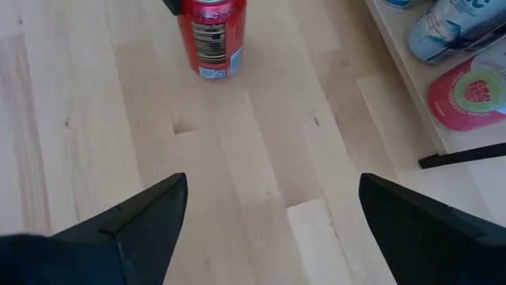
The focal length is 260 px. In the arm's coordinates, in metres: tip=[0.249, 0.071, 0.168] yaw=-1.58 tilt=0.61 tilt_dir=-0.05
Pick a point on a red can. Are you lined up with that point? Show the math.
Red can: at (211, 19)
Going straight down, the gripper lands at: (258, 200)
Gap right in the picture ≈ -0.042 m
Gap up in the picture ≈ 0.138 m
Picture right, in the arm's axes = (cos(yaw), sin(yaw)) = (cos(-1.58), sin(-1.58)) = (-0.009, -1.000)
Picture up, in the arm's axes = (-sin(yaw), cos(yaw)) = (1.000, -0.009)
Move = gap right × picture right + gap up × picture up = -0.042 × (-0.009, -1.000) + 0.138 × (1.000, -0.009) = (0.138, 0.041) m
New position = tip + move = (0.249, 0.071) + (0.138, 0.041) = (0.387, 0.112) m
Length of the move = √(0.138² + 0.041²) = 0.144 m
Lined up (within 0.02 m)? 0.144 ≥ 0.02, so no
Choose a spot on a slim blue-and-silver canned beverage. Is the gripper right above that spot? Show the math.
Slim blue-and-silver canned beverage: at (459, 20)
Going straight down, the gripper lands at: (258, 200)
Gap right in the picture ≈ 0.180 m
Gap up in the picture ≈ 0.157 m
Picture right, in the arm's axes = (cos(yaw), sin(yaw)) = (cos(-1.58), sin(-1.58)) = (-0.009, -1.000)
Picture up, in the arm's axes = (-sin(yaw), cos(yaw)) = (1.000, -0.009)
Move = gap right × picture right + gap up × picture up = 0.180 × (-0.009, -1.000) + 0.157 × (1.000, -0.009) = (0.155, -0.181) m
New position = tip + move = (0.249, 0.071) + (0.155, -0.181) = (0.404, -0.110) m
Length of the move = √(0.155² + (-0.181)²) = 0.238 m
Lined up (within 0.02 m)? 0.238 ≥ 0.02, so no
